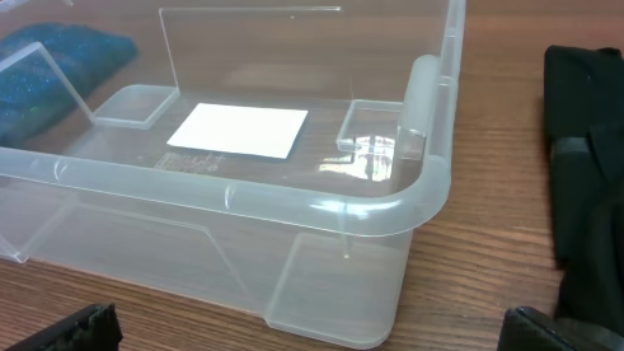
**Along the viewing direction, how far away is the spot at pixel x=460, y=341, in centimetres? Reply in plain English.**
About 23.5 cm from the camera.

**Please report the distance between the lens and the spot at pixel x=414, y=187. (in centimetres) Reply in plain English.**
The spot at pixel x=414, y=187 sits about 15.2 cm away.

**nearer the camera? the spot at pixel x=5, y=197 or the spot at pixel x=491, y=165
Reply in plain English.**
The nearer one is the spot at pixel x=5, y=197.

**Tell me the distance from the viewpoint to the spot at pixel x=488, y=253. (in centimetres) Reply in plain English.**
About 27.6 cm from the camera.

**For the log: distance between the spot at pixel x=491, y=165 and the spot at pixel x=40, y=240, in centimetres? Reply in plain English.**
Estimated: 34.2 cm.

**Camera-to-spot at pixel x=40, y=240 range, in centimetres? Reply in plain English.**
Maybe 27.8 cm.

